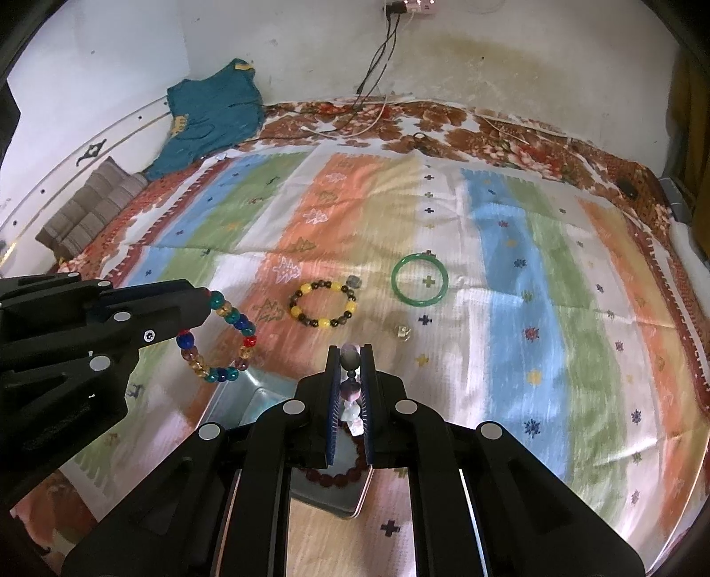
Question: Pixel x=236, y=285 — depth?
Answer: 35.6 centimetres.

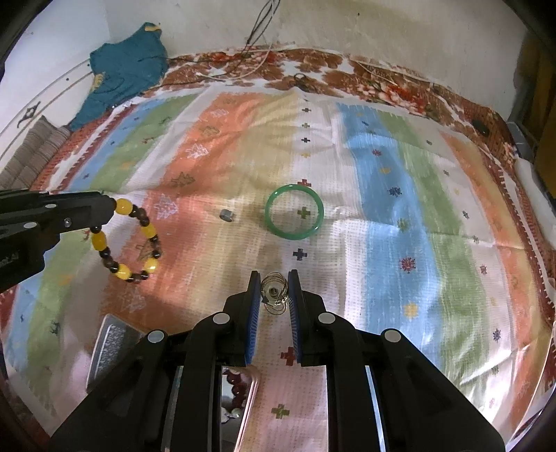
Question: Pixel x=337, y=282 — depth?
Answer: 22.2 centimetres.

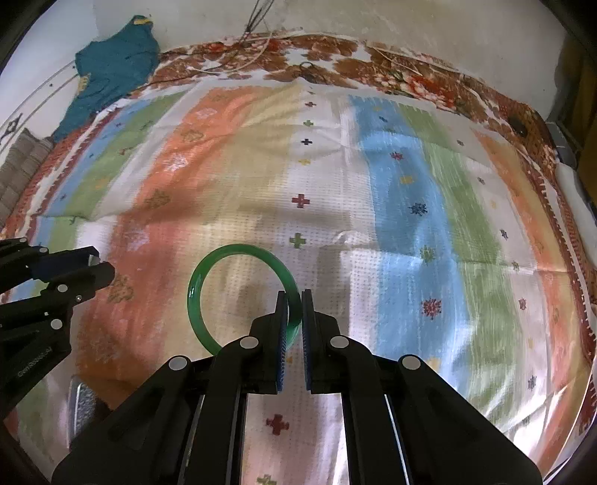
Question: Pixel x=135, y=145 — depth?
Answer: 31.4 centimetres.

